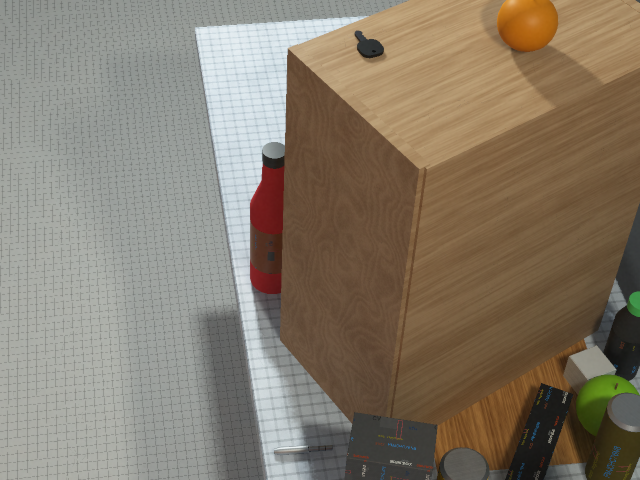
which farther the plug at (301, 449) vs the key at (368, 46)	the plug
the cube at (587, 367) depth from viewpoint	1.5 metres
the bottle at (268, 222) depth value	1.5 metres
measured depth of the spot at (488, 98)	1.2 metres
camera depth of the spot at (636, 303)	1.5 metres
